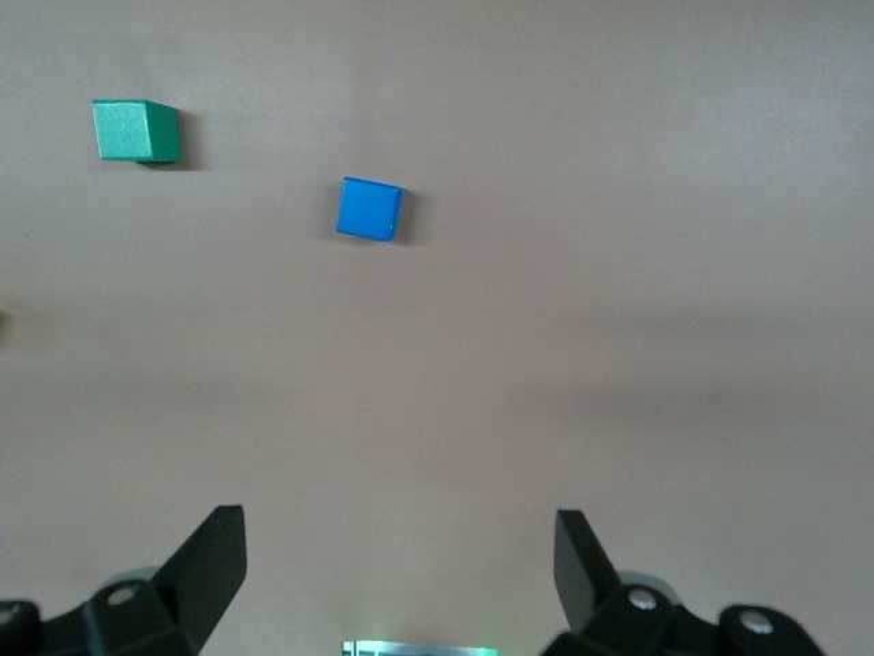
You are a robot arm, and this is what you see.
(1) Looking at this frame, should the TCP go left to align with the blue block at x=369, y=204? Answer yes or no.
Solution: yes
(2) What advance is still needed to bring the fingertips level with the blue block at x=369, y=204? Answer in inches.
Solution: 13 inches
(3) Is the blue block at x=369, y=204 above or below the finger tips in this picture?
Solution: above
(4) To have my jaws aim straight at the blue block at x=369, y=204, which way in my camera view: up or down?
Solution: up
